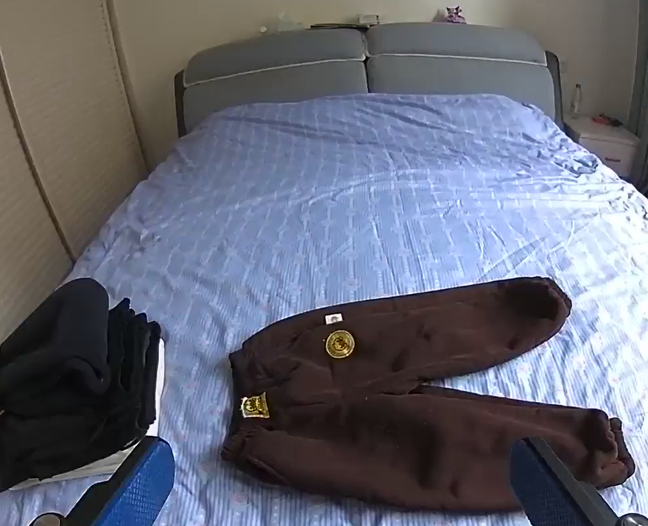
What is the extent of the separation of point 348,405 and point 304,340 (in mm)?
141

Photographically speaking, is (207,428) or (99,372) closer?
(99,372)

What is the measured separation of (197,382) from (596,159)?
147.4 cm

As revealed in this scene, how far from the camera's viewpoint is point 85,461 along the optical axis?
43.9cm

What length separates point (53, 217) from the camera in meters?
1.55

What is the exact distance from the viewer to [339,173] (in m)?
1.15

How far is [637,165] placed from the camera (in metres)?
1.72

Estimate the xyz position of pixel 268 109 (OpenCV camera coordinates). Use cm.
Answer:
(-23.8, -66.6, 164.6)

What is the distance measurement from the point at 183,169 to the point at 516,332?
4.160ft

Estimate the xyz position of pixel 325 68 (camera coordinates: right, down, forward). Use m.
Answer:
(-0.001, -0.909, 1.737)

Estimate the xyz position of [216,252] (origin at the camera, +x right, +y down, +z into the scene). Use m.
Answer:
(-0.240, -0.027, 0.888)

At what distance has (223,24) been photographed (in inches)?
74.49

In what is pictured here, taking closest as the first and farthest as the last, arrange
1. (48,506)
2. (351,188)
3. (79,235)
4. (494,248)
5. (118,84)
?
(48,506)
(494,248)
(351,188)
(79,235)
(118,84)

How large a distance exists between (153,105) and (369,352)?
2.21 m

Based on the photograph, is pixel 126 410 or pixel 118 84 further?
pixel 118 84

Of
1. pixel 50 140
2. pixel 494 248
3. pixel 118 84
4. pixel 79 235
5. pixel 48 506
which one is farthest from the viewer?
pixel 118 84

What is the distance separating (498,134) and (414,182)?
0.56 metres

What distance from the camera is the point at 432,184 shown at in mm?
1043

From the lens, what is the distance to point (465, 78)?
5.413 ft

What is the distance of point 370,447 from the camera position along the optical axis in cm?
46.6

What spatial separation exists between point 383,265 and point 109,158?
187.5 centimetres

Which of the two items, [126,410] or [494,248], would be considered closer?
[126,410]

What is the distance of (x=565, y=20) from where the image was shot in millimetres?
1655
